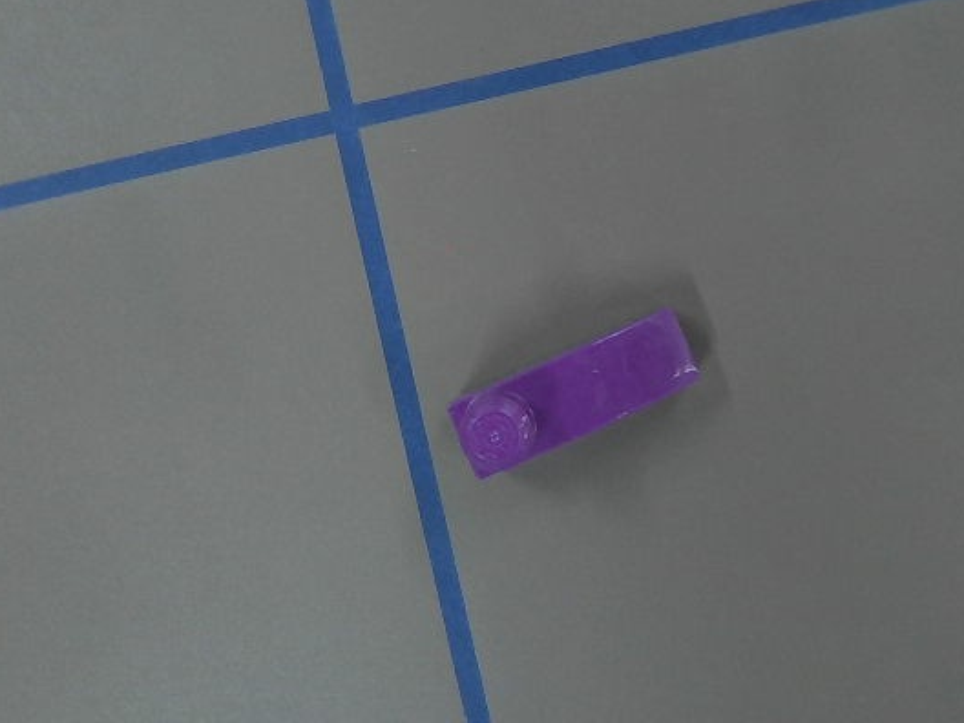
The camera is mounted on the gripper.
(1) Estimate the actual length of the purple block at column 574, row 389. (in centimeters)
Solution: Probably 9.4 cm.
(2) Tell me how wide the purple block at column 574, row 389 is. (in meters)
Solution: Something like 0.030 m.
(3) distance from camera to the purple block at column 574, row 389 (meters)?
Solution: 0.311 m, roughly.
